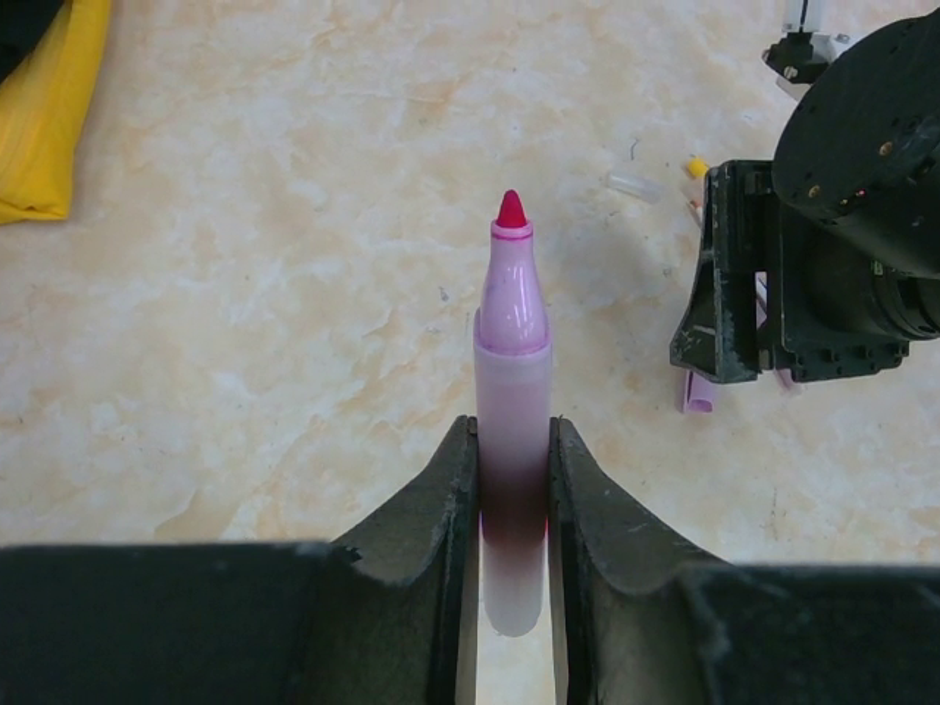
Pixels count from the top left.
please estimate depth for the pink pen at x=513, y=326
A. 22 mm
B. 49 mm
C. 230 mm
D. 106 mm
D
